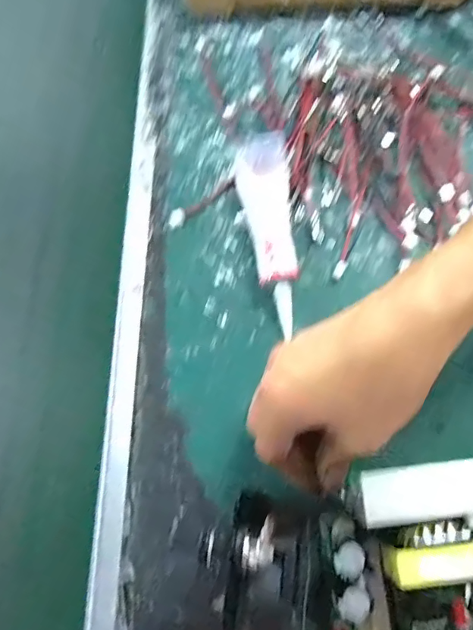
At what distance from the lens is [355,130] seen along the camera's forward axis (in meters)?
0.361

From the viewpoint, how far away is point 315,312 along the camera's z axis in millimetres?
322

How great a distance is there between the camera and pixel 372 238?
33.7 cm

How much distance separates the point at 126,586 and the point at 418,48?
0.430 metres

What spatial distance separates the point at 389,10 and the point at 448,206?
0.179m

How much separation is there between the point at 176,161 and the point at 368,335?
0.225 metres

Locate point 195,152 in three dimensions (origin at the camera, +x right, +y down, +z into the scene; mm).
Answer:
(-26, -119, 378)

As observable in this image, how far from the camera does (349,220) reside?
1.125 feet

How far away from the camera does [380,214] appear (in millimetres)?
340

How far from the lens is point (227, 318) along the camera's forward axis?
33.2 centimetres

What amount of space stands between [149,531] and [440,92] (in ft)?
1.176

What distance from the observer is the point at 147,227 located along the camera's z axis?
362 millimetres

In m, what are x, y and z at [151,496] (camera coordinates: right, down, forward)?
(-0.048, 0.108, 0.304)

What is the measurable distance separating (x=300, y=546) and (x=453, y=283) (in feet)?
0.550

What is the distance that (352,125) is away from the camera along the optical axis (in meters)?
0.361

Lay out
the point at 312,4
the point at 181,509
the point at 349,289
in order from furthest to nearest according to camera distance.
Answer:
the point at 312,4
the point at 349,289
the point at 181,509

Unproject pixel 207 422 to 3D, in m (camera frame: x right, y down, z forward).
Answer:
(-0.016, 0.066, 0.311)

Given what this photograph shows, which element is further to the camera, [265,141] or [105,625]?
[265,141]

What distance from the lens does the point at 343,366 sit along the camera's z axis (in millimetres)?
214

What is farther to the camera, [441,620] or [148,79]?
[148,79]

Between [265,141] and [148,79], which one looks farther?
[148,79]

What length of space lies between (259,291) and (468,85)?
0.223 metres

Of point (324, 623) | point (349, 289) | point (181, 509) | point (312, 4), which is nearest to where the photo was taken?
point (324, 623)
